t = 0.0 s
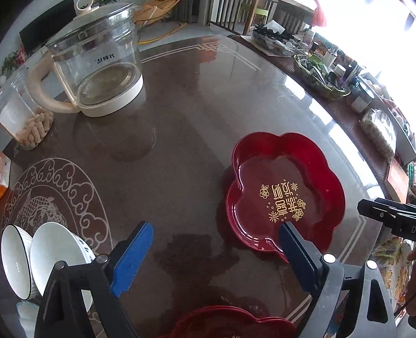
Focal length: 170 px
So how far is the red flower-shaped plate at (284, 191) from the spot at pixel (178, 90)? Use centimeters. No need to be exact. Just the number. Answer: 25
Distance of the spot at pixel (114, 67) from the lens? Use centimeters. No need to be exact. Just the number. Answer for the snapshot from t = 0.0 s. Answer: 22
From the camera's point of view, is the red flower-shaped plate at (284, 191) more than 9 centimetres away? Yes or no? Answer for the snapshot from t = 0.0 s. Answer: yes
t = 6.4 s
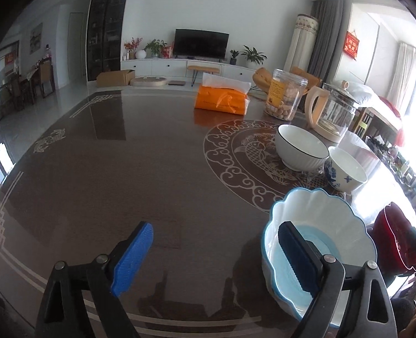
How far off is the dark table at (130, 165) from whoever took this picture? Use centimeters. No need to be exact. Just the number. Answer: 25
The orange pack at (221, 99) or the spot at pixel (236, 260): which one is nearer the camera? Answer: spot at pixel (236, 260)
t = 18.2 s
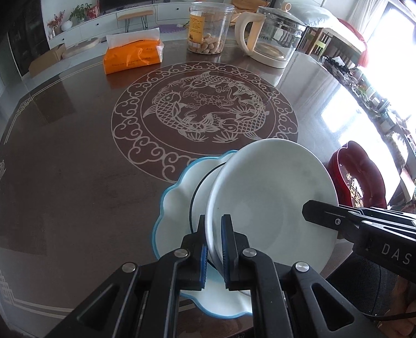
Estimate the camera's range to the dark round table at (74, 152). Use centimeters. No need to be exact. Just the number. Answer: 22
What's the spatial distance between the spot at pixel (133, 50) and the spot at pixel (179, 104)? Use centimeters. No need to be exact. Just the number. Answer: 21
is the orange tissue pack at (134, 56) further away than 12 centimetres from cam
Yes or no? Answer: yes
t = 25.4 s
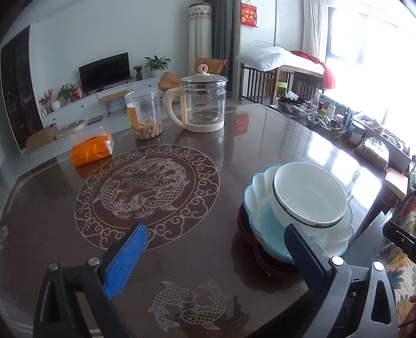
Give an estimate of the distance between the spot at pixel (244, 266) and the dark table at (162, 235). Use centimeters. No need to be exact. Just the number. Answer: 14
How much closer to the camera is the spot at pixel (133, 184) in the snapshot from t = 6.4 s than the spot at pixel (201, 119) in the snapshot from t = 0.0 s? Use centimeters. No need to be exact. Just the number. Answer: 4
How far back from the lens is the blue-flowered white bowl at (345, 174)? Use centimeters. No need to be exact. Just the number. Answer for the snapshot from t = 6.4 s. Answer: 23
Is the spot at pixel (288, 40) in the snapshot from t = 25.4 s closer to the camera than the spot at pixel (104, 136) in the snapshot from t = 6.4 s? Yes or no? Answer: no
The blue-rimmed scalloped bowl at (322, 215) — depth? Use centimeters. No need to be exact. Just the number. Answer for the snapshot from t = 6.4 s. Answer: 19
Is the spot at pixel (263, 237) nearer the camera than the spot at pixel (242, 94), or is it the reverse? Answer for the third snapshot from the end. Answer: spot at pixel (263, 237)
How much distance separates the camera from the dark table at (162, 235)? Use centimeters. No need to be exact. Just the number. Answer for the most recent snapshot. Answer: 27
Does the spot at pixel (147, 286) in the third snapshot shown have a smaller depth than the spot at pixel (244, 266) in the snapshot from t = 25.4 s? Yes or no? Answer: yes
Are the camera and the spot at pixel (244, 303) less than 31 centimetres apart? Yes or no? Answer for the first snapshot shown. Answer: yes
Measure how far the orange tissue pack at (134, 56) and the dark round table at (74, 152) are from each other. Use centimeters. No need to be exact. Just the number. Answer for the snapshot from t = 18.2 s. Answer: 26
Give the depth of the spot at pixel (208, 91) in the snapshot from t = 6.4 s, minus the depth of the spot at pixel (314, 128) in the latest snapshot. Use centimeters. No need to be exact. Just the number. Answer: -30
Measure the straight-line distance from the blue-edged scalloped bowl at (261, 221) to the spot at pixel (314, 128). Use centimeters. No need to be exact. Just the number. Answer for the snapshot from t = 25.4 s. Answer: 76
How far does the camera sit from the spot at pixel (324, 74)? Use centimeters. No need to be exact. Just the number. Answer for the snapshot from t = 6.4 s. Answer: 178
